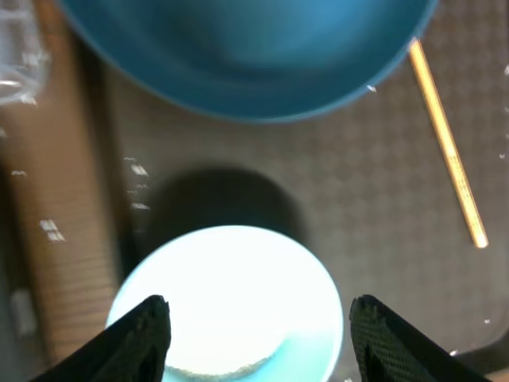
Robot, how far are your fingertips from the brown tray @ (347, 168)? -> About 15.6 cm
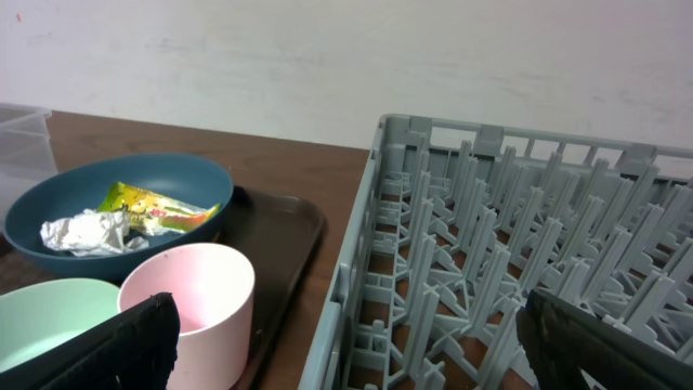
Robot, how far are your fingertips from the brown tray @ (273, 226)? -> About 32.7 cm
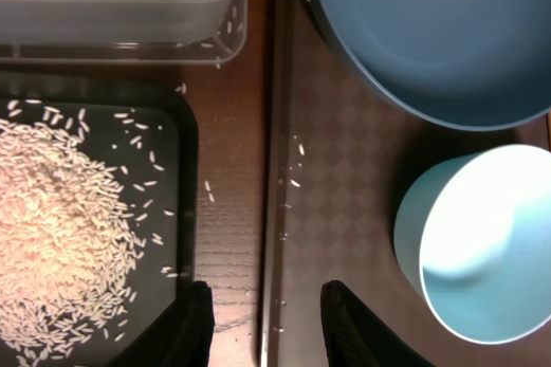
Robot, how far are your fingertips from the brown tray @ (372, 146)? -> About 16.0 cm
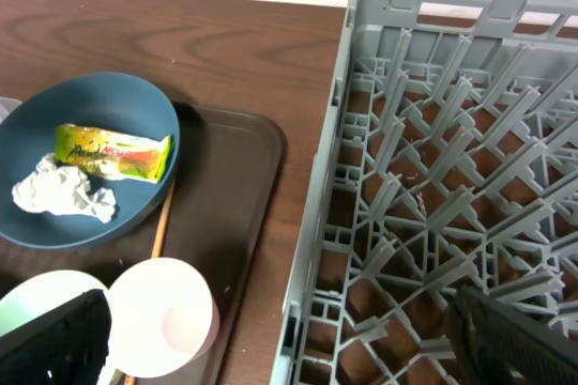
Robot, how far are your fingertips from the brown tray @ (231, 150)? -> About 30.8 cm
